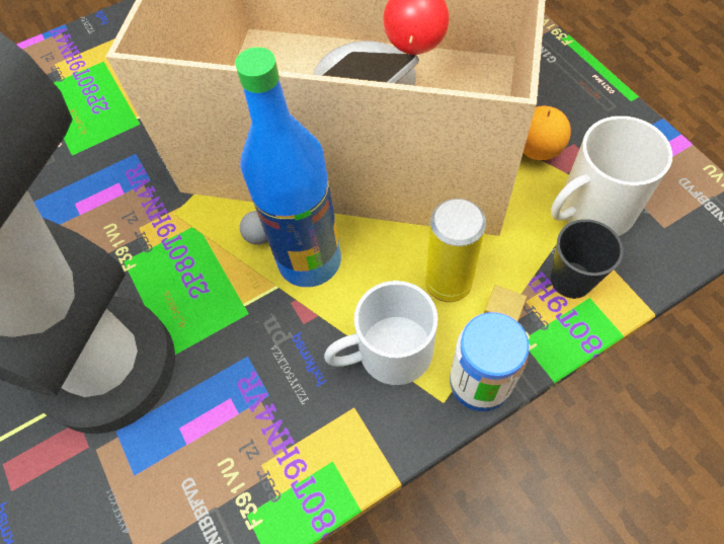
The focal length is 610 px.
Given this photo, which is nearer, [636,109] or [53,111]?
[53,111]

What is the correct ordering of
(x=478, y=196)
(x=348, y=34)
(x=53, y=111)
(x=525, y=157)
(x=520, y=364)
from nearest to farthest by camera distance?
(x=53, y=111) → (x=520, y=364) → (x=478, y=196) → (x=525, y=157) → (x=348, y=34)

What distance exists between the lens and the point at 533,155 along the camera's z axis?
0.74 metres

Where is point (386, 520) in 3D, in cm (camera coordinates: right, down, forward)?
(5.9, 59.6, 146.4)

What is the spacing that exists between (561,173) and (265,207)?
15.48 inches

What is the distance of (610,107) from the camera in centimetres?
80.3

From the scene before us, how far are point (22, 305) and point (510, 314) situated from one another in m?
0.45

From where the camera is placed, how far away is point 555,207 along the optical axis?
0.66m

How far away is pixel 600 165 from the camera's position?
729mm

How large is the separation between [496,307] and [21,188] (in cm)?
46.4

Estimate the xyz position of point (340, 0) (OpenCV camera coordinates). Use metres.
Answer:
(-0.029, -0.367, 0.826)

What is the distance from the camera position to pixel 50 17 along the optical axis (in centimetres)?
237.2

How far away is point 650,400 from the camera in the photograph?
1.56 m

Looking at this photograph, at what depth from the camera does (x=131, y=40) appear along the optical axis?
60.7 cm

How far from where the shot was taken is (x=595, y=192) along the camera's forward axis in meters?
0.65

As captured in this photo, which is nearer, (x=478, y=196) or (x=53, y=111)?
(x=53, y=111)

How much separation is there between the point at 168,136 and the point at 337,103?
21.4 cm
